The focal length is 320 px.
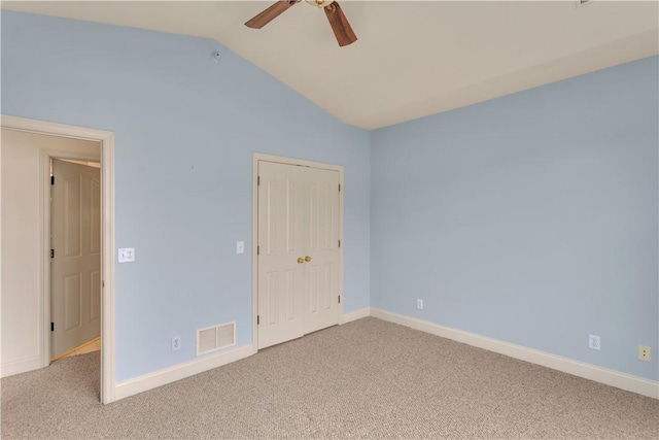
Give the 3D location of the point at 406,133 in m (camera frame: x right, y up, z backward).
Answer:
(0.98, 1.11, -4.11)

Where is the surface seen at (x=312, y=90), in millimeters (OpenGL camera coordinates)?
(-191, 1457, -3604)

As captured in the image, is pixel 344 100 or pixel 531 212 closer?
pixel 531 212

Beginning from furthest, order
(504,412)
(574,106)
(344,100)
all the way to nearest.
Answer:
(344,100) → (574,106) → (504,412)

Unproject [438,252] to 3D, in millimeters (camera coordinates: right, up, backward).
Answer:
(1285, -390, -3795)

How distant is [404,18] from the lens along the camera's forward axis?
95.4 inches

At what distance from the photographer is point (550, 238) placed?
2.96 metres

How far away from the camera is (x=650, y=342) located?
8.15 feet

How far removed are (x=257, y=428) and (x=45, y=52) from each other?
9.67 ft

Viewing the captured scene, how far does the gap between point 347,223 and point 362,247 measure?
1.50ft

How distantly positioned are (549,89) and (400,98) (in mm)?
1356

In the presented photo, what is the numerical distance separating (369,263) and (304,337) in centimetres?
140

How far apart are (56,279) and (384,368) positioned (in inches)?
130

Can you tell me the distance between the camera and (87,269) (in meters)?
3.51

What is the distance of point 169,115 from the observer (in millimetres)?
2754

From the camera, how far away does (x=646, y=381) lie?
248 centimetres

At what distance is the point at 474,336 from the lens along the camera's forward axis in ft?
11.4

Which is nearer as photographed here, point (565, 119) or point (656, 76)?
point (656, 76)

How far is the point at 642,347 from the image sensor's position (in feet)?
8.26

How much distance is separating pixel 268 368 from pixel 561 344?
268 cm

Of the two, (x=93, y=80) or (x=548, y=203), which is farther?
(x=548, y=203)

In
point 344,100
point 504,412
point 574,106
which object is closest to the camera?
point 504,412

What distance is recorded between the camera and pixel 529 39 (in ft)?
7.85
